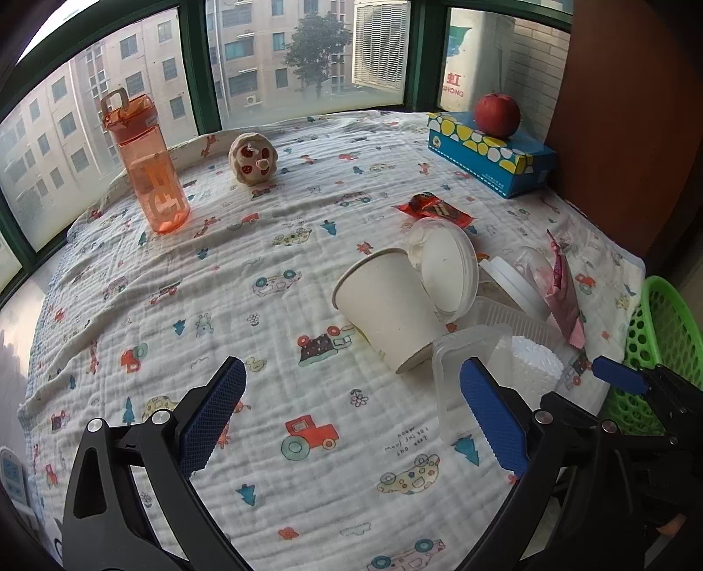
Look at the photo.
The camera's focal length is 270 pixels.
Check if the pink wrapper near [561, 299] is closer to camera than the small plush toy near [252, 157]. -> yes
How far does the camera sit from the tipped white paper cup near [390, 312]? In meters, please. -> It's about 0.197 m away.
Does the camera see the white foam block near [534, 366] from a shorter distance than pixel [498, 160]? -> yes
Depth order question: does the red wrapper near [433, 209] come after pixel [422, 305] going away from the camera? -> yes
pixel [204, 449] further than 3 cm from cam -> yes
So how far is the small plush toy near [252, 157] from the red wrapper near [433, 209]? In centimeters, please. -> Best guess: 27.9 cm.
